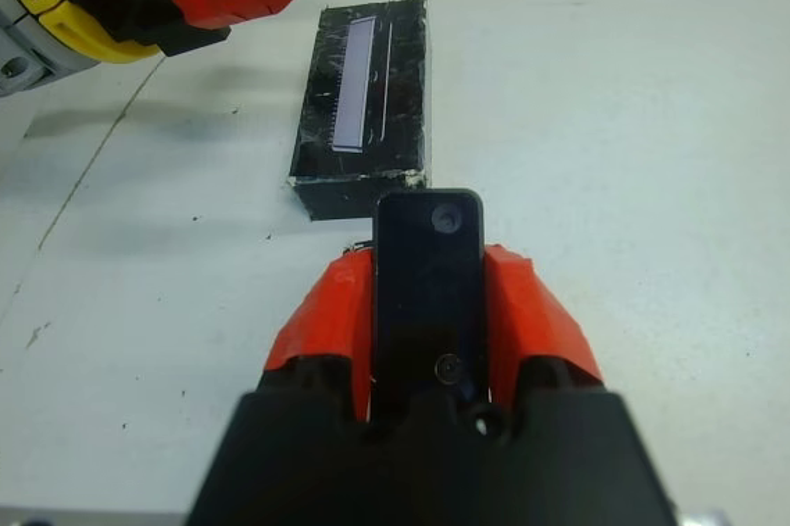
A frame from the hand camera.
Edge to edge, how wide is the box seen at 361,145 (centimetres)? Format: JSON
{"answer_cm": 5.3}
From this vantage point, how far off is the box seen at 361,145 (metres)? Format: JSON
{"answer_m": 0.166}
